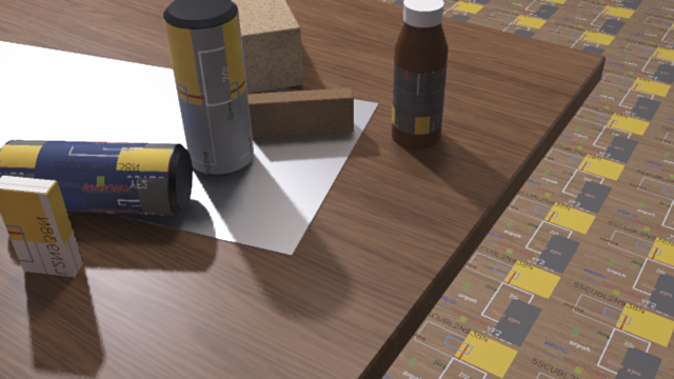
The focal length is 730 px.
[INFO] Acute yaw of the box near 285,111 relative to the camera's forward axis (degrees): 86
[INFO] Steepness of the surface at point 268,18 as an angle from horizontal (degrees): 0
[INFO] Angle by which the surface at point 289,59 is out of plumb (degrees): 0
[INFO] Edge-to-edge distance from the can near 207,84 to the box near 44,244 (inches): 5
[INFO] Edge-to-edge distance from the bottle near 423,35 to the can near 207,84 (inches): 5
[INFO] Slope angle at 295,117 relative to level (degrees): 90
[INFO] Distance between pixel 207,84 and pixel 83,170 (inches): 4
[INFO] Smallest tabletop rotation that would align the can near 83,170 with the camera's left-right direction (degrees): 4
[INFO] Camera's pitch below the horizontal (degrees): 38
